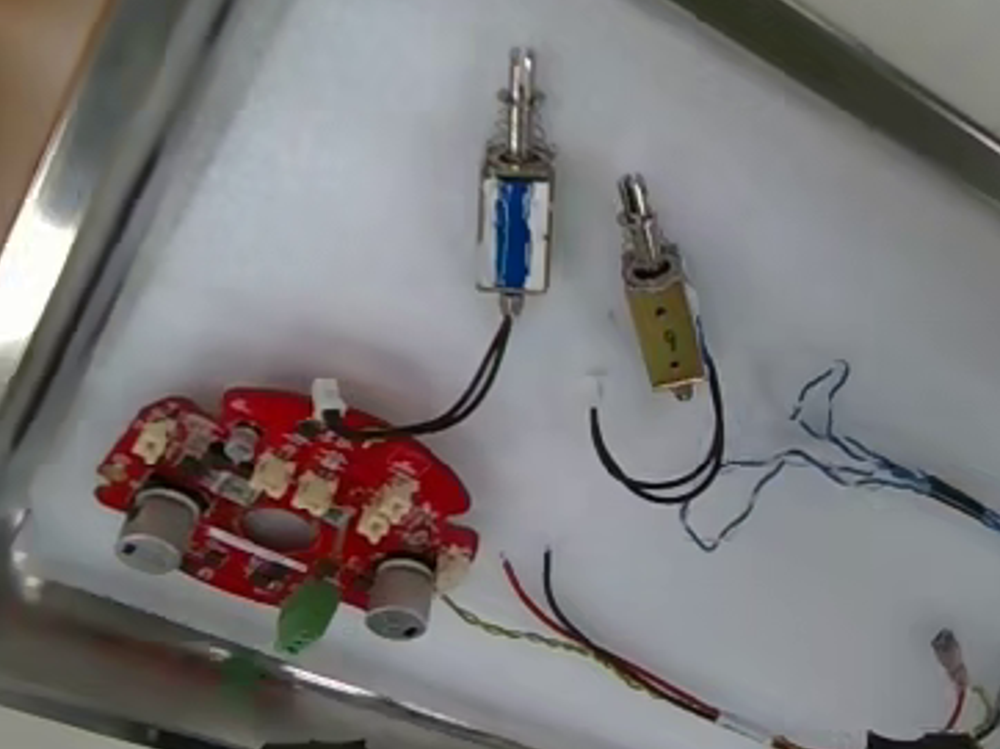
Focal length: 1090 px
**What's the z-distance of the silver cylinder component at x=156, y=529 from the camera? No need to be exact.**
26 cm.

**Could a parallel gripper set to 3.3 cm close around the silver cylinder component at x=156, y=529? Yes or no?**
Yes.

